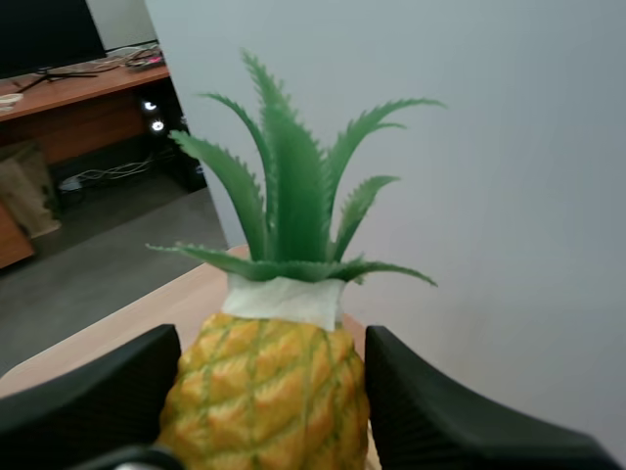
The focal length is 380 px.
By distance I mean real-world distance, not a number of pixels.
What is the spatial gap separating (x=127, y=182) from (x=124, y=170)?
0.115 meters

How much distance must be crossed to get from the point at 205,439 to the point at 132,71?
2.364m

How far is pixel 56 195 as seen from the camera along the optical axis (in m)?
2.174

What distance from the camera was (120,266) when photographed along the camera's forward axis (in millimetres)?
1744

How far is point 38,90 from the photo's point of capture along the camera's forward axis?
1875mm

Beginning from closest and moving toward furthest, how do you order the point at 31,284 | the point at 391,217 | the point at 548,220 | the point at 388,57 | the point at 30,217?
the point at 548,220
the point at 388,57
the point at 391,217
the point at 31,284
the point at 30,217

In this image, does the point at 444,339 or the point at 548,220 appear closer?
the point at 548,220

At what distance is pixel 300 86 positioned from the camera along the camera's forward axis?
403mm

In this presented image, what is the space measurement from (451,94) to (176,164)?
2375 millimetres

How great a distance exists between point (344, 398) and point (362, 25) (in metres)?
0.298

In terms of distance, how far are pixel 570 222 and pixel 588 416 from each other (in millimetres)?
192

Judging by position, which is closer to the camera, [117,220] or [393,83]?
[393,83]

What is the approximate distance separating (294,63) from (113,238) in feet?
6.080

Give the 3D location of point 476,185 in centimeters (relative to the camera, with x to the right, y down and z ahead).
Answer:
(12.6, -4.2, 29.5)

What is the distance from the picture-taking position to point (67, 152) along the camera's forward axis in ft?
7.283

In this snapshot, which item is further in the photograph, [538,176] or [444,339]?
[444,339]

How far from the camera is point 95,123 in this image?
2.250 m

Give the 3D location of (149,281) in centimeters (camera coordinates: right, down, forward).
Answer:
(-72.3, 18.6, 164.3)

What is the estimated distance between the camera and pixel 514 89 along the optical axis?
238mm

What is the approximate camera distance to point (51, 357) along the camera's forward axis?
21.10 inches

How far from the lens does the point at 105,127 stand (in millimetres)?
2297

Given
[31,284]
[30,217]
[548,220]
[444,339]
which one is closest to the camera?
[548,220]

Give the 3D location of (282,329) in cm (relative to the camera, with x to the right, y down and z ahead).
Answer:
(-0.8, 2.3, 9.4)
